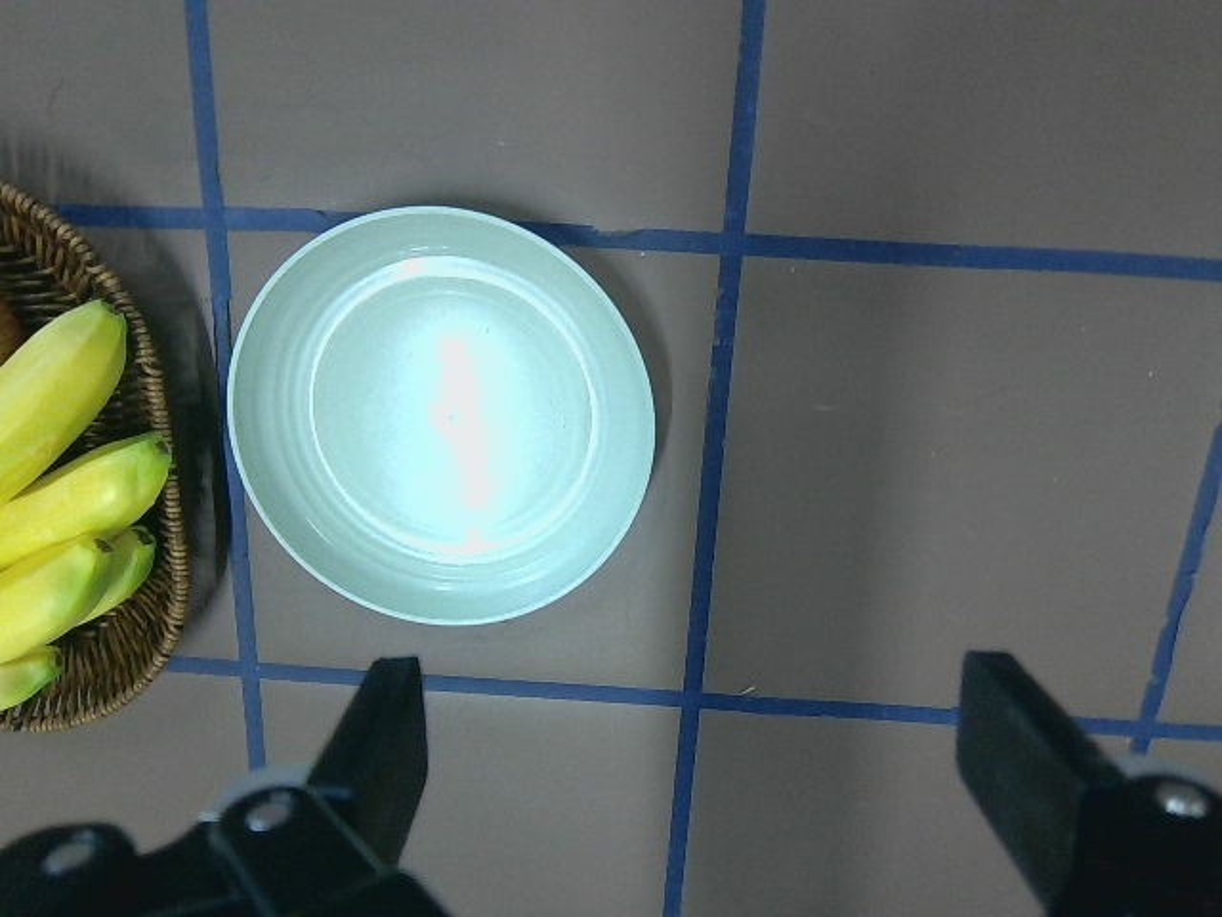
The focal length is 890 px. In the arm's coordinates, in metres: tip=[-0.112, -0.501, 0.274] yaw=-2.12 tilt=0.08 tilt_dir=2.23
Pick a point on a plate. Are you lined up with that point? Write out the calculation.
Plate: at (443, 402)
Spot straight below the gripper: (677, 378)
Gap right in the image ≈ -0.110 m
Gap up in the image ≈ -0.009 m
Image right, in the arm's axes = (cos(yaw), sin(yaw)) = (cos(-2.12), sin(-2.12)) = (-0.522, -0.853)
Image up, in the arm's axes = (-sin(yaw), cos(yaw)) = (0.853, -0.522)
Move = gap right · image right + gap up · image up = -0.110 · (-0.522, -0.853) + (-0.009) · (0.853, -0.522) = (0.050, 0.099) m
Target = tip + move = (-0.112, -0.501) + (0.050, 0.099) = (-0.062, -0.402) m
Length of the move = √(0.050² + 0.099²) = 0.111 m
Lined up (within 0.02 m)? 0.111 ≥ 0.02, so no
